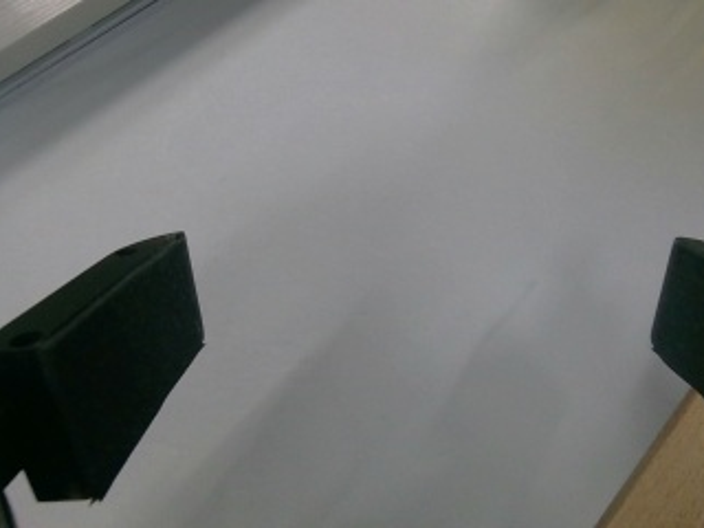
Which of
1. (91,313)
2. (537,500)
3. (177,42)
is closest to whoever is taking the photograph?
(91,313)

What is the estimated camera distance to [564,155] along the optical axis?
0.15 meters

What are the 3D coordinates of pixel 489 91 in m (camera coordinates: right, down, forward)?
(0.049, -0.061, 0.165)

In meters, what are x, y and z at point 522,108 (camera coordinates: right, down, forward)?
(0.059, -0.053, 0.159)

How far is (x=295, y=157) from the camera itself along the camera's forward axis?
0.16 m

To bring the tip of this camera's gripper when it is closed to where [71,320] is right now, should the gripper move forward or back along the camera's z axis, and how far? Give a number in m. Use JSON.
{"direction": "back", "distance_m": 0.042}

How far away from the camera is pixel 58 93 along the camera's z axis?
0.20 meters

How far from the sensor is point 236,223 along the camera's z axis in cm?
15.5

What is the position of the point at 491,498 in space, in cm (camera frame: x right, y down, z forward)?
(3.2, 5.3, 10.6)

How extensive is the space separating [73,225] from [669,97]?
204mm

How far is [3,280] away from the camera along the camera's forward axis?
0.523 feet

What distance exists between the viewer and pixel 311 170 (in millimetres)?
160

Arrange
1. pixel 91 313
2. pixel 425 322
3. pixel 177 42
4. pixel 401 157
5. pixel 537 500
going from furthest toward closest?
pixel 177 42, pixel 401 157, pixel 425 322, pixel 537 500, pixel 91 313

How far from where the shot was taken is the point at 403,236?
14.3 cm

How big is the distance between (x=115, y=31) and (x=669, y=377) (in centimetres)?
24.2

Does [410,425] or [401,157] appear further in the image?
[401,157]

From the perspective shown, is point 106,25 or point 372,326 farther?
point 106,25

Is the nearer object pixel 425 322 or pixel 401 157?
pixel 425 322

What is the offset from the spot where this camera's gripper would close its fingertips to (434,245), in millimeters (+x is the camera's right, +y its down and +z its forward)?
(5, -8, 29)

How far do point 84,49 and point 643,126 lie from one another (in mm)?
221

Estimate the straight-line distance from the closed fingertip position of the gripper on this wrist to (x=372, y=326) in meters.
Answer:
0.03

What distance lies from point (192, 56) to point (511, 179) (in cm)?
13.8

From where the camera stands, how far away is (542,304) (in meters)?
0.12

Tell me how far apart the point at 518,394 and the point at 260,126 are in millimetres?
124

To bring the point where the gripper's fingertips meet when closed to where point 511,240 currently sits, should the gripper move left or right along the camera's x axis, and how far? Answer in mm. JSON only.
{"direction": "right", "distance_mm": 27}

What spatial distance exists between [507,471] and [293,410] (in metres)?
0.05

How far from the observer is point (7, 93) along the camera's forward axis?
0.663 ft
